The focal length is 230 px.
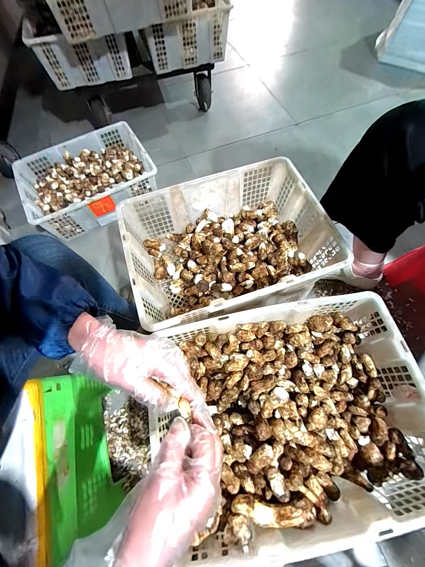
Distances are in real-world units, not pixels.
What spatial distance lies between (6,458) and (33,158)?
1.065m

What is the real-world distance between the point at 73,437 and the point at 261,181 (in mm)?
795

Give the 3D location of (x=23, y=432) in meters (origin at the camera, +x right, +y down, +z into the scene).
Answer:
(-0.351, 0.275, 0.435)

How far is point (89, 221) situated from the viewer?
931 mm

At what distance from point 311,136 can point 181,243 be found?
0.870m

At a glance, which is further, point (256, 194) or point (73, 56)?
point (73, 56)

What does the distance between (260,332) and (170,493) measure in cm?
33.5

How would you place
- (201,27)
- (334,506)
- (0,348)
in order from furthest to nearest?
(201,27)
(334,506)
(0,348)

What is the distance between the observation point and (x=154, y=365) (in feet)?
0.881

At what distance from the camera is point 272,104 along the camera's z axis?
3.805 ft

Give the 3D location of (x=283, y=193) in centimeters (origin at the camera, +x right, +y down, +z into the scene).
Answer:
(20.5, -25.9, 67.6)

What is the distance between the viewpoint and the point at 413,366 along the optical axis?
42.4cm

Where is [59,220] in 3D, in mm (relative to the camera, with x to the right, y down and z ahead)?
(-561, -232, 863)

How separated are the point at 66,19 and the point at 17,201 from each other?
774 millimetres

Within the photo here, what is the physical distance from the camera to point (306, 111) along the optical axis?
1129mm

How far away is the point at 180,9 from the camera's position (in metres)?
0.739

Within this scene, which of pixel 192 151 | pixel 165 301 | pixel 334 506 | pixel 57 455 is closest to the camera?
pixel 334 506

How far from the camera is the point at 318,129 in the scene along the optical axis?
1082 mm

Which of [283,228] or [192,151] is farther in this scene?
[192,151]

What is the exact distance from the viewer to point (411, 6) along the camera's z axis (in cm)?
107.9

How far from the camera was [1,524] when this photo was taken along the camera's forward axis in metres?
0.379

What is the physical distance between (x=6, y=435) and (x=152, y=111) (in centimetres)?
148.4

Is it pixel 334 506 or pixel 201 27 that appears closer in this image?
pixel 334 506
